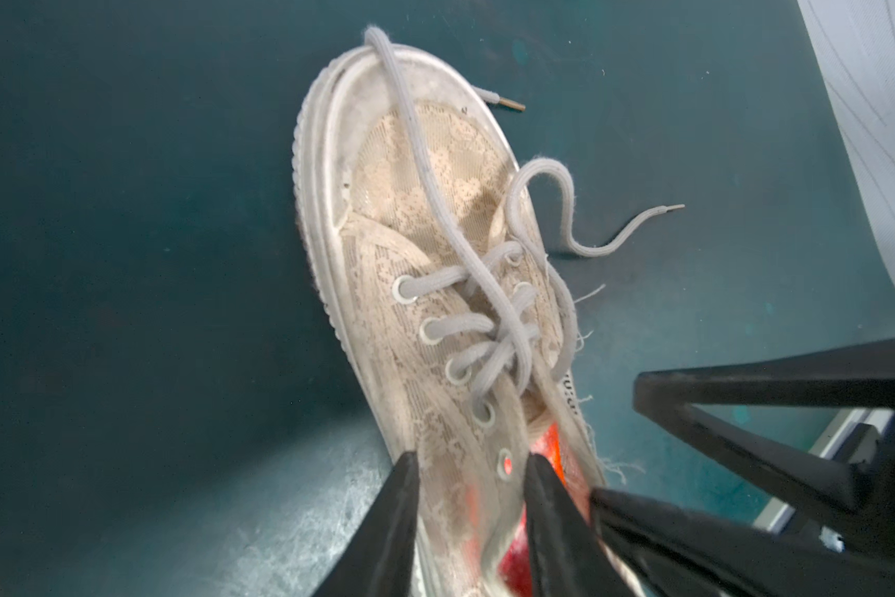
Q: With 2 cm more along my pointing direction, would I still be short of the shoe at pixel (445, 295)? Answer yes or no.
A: yes
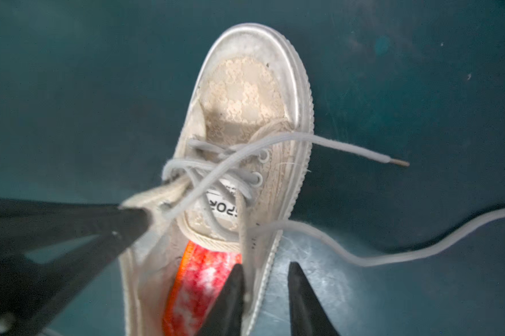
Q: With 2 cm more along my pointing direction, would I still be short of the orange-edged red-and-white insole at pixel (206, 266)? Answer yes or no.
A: yes
